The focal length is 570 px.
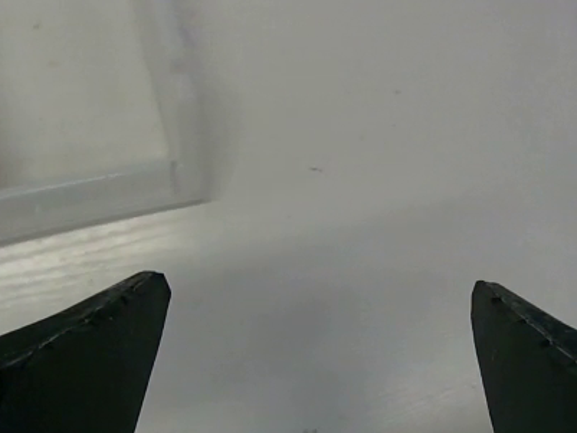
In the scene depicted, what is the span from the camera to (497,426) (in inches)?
4.74

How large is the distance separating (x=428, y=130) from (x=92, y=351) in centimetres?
30.5

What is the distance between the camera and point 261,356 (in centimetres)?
33.6

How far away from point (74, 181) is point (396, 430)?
0.786 feet

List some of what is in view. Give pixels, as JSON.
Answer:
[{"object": "white tray", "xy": [158, 65]}]

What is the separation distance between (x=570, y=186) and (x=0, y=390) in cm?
40.2

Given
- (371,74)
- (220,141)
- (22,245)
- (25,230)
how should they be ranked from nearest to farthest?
(25,230), (22,245), (220,141), (371,74)

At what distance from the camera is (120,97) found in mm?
330

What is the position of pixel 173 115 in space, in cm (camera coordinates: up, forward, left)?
(4.8, 27.9, 5.5)

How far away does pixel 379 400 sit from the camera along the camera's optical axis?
35.0 cm

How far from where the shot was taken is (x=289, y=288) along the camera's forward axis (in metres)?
0.344

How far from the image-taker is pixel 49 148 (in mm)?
320

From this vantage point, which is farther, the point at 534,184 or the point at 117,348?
the point at 534,184

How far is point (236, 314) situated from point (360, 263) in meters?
0.083

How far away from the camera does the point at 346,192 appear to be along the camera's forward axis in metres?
0.357

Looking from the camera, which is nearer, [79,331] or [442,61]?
[79,331]

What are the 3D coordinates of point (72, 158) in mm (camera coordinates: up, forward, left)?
(31, 322, 118)

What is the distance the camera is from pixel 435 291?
0.365m
